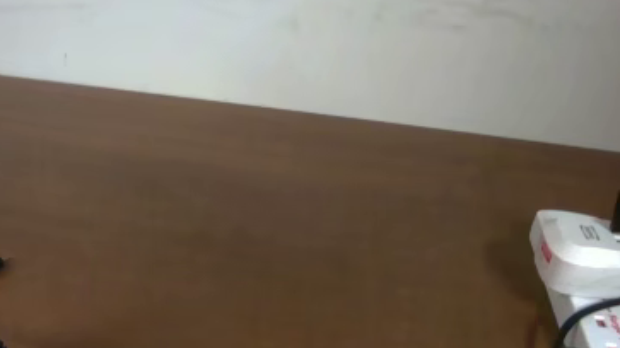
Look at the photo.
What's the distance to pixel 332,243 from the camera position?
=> About 42.5 cm.
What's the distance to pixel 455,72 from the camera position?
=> About 59.9 cm.
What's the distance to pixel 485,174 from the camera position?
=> About 54.5 cm.
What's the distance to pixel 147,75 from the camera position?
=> About 64.1 cm.
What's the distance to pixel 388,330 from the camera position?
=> About 35.1 cm.
